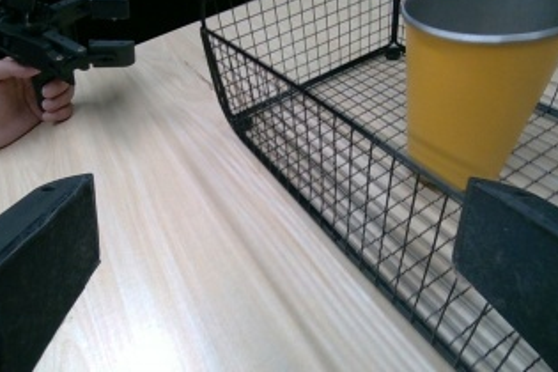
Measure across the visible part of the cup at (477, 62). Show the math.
Physical size ≈ 8.1 cm
Opposite edges: (405, 21), (539, 99)
Apparent size = √((539 - 405)² + (99 - 21)²) = 155 px
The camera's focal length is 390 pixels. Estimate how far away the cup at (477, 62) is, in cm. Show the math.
Distance from the camera = focal length · physical size / apparent size = 390 · 8.1 / 155 = 20.4 cm
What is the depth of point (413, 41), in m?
0.203
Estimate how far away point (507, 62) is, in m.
0.178
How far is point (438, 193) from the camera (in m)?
0.261
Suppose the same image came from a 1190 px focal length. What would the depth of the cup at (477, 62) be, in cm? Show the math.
Distance from the camera = focal length · physical size / apparent size = 1190 · 8.1 / 155 = 62.2 cm
